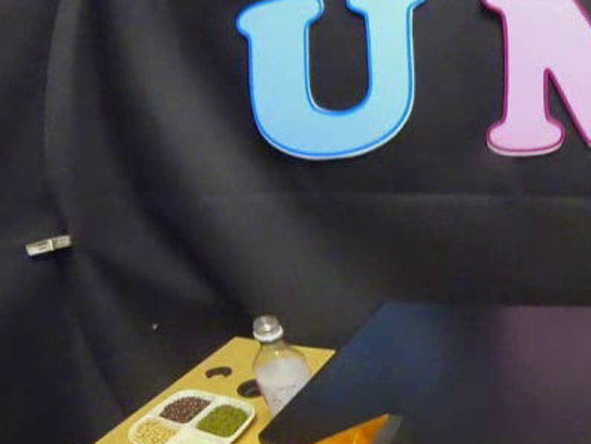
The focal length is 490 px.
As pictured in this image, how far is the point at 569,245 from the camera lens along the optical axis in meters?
0.647

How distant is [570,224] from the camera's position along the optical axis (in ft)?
2.100

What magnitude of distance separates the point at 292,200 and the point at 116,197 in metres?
0.402

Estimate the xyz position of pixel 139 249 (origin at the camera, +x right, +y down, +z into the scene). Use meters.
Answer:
(-0.332, 0.060, 0.972)

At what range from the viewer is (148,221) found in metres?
0.970

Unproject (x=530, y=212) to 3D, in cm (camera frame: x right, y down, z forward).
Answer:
(34.9, -1.7, 66.7)

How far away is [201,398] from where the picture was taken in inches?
24.37

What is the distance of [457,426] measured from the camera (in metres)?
0.251

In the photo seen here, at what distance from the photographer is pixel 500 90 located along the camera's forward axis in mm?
649

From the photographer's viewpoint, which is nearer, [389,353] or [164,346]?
[389,353]

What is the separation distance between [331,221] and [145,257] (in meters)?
0.413

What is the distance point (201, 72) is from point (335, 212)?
0.397 m

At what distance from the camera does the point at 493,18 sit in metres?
0.630

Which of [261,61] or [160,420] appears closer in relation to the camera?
[160,420]

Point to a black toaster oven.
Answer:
(535, 383)

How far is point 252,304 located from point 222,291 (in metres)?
0.069

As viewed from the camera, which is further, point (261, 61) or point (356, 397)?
point (261, 61)

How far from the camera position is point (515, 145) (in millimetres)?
658

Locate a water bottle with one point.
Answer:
(279, 365)
